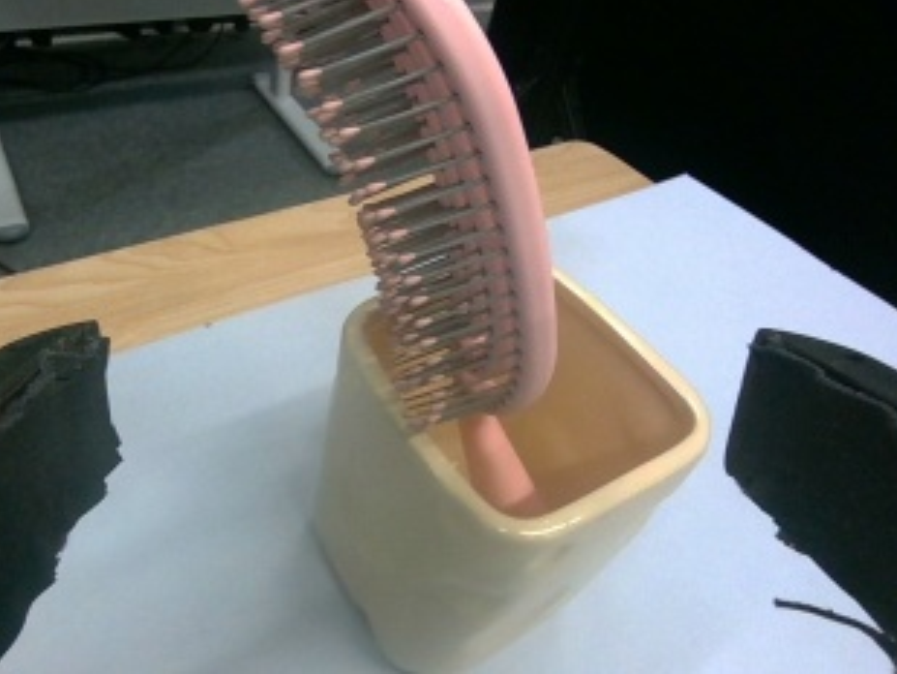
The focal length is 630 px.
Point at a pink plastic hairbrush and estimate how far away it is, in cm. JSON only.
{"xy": [378, 42], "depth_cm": 9.8}
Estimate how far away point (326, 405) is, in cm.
29.2
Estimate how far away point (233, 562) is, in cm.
23.5
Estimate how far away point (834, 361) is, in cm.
7.6
